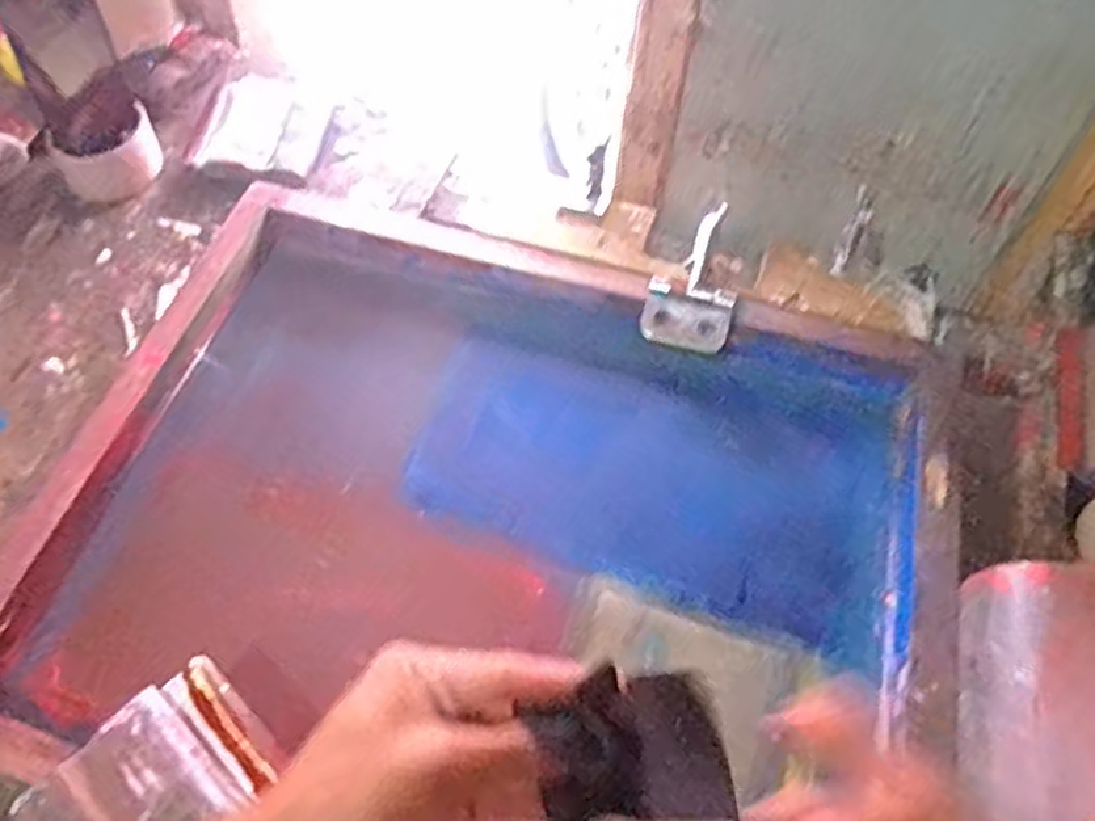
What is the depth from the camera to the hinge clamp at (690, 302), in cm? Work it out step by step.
Edges: (721, 201), (683, 352)
Real size across the view ≈ 11.4 cm
Size in the image = √((721 − 683)² + (352 − 201)²) = 156 px
Focal length ≈ 910 px
Distance = focal length × real size / size in the image = 910 × 11.4 / 156 = 66.5 cm
